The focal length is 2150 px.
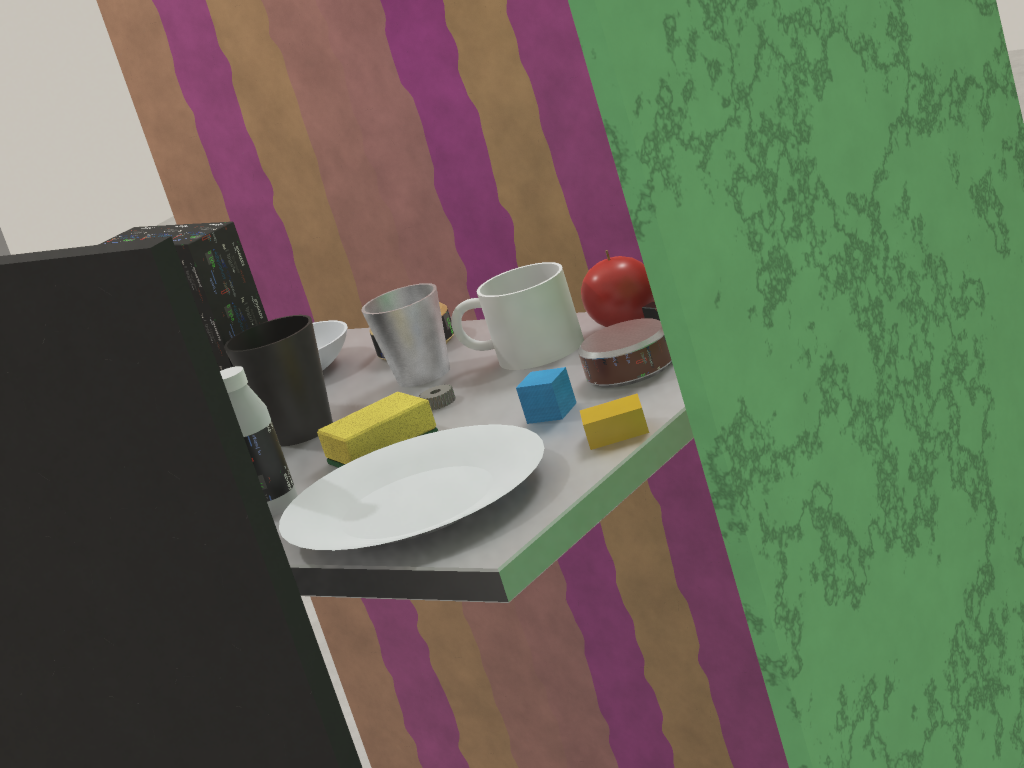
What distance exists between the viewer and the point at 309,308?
2.816m

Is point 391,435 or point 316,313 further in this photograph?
point 316,313

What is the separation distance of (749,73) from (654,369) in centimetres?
49.0

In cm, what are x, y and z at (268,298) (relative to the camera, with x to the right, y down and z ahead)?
(-32.3, -11.3, 285.2)

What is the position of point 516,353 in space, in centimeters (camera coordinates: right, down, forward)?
(0.4, -2.9, 206.9)

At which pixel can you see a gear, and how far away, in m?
[439, 396], 2.033 m

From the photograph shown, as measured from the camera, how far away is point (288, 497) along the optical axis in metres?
1.896

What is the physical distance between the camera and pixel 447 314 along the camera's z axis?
2.231m

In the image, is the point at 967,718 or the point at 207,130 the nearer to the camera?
the point at 967,718

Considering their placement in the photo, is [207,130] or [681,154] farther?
[207,130]

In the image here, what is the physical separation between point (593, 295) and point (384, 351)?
0.711ft

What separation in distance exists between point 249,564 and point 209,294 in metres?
0.674

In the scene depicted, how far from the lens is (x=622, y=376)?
1936 mm

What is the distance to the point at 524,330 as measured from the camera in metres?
2.057

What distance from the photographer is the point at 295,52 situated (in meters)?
2.638

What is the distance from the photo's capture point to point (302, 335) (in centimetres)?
203.4

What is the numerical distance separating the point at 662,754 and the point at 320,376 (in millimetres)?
964

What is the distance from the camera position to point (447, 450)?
1886 millimetres

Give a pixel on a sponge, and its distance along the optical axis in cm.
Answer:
(376, 428), 193.5 cm
